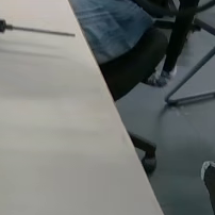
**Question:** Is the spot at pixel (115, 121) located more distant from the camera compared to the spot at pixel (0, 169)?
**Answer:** Yes

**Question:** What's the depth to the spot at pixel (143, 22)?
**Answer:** 38.6 inches

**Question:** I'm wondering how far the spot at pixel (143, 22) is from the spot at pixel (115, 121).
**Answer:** 24.5 inches

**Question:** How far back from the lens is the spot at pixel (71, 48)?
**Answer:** 19.3 inches

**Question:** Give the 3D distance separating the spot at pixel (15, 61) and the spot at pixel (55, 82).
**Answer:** 2.2 inches

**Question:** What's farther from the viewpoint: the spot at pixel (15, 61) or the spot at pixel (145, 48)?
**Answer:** The spot at pixel (145, 48)

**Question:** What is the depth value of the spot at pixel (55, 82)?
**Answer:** 16.9 inches

